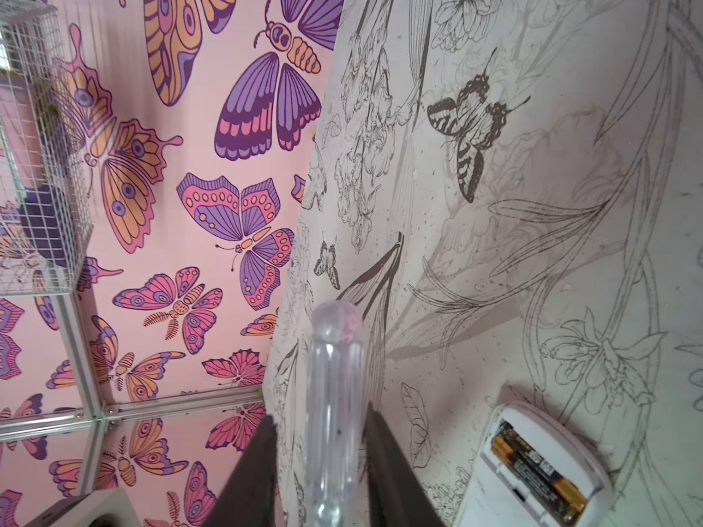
> whats closer to the camera point [392, 214] or point [659, 426]
point [659, 426]
> For the log: distance between point [170, 227] and point [392, 214]?
42.5cm
> Depth of point [294, 431] from the viewer?
58.3cm
> Which sits further from the lens, point [72, 40] or point [451, 149]?
point [72, 40]
> So how far away from us is point [440, 194] in this picture?
25.5cm
> How far does point [170, 227] lie from the point of view of this shot?
52.9cm
